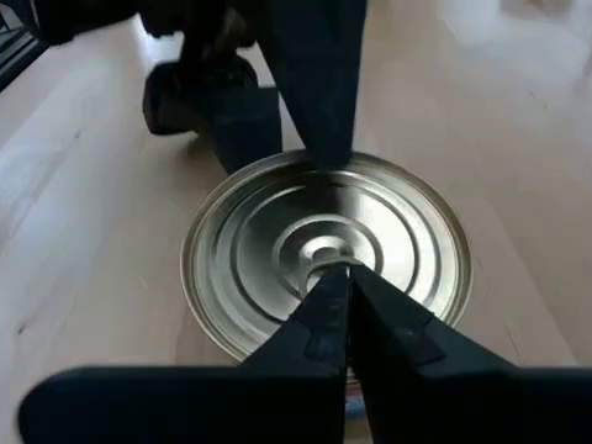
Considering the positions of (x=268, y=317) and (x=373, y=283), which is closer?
(x=373, y=283)

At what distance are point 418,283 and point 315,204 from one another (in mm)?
43

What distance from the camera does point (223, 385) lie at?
0.114ft

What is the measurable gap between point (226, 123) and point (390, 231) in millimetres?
90

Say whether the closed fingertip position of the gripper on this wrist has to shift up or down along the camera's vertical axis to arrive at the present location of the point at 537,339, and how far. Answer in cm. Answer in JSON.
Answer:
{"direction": "down", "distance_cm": 2.1}

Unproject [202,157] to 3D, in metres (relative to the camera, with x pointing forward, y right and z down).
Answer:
(0.211, -0.049, -0.034)

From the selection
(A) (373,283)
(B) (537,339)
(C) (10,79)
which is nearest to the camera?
(A) (373,283)

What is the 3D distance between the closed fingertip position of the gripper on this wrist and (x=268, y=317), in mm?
23

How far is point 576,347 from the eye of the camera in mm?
128

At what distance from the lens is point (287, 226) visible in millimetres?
133

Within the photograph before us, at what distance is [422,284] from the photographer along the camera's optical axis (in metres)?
0.119

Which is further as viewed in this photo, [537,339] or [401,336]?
[537,339]

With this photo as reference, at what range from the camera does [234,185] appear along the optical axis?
0.133 metres

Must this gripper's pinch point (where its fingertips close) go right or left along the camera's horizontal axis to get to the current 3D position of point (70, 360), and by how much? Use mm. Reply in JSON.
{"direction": "left", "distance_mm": 89}

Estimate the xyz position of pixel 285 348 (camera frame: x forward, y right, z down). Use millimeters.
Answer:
(63, -2, 20)

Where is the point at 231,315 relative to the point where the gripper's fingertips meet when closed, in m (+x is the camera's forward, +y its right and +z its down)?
(0.004, -0.031, 0.008)

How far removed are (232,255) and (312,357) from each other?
6.8 cm

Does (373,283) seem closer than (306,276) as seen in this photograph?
Yes

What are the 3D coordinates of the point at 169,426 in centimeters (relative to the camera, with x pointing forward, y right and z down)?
(3.6, -1.1, 1.8)

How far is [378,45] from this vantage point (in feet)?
0.956

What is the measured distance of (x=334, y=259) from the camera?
0.125 meters

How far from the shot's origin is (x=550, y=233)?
0.161 m

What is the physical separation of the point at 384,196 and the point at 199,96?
0.348 feet

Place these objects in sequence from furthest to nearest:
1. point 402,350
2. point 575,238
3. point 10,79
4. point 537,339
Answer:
point 10,79 > point 575,238 > point 537,339 > point 402,350

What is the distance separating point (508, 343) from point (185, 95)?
0.566 ft

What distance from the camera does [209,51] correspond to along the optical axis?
0.632 ft

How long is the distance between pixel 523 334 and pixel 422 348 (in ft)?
0.302
